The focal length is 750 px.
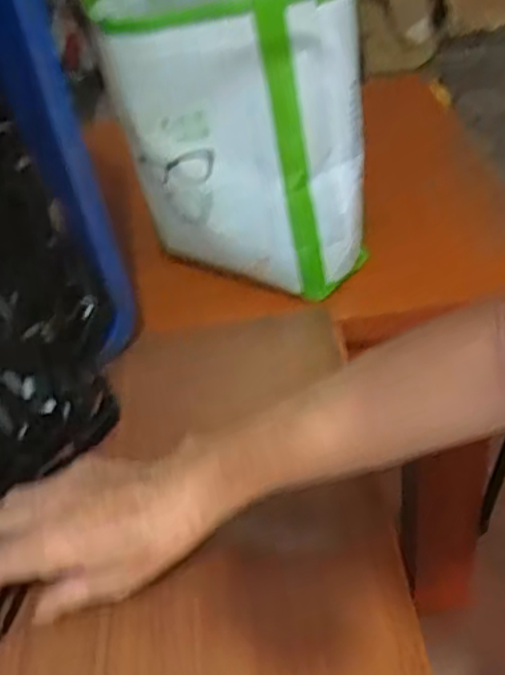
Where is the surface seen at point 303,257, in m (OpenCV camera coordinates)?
(0.045, -0.071, 0.667)

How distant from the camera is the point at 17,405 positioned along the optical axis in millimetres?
560

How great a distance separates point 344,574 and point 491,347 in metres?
0.16

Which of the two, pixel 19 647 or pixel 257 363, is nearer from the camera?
pixel 19 647

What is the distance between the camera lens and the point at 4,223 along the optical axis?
25.24 inches

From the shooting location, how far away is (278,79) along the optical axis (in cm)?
58.7

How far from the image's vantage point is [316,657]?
416 mm

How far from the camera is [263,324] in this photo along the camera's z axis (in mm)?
662

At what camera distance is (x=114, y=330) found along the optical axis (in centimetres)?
62.5

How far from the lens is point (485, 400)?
1.393 feet

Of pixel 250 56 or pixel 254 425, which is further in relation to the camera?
pixel 250 56

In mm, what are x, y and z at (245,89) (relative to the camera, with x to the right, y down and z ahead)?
(-6, -208, 645)

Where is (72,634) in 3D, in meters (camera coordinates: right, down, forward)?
(-0.105, 0.173, 0.429)

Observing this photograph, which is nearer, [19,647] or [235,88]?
[19,647]

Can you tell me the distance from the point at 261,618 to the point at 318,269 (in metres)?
0.34

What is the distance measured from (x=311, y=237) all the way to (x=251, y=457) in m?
0.30

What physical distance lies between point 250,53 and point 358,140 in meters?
0.12

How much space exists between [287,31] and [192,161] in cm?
13.2

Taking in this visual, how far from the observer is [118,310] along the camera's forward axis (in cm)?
62.1

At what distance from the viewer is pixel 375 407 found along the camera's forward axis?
426mm

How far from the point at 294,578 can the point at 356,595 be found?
40 mm
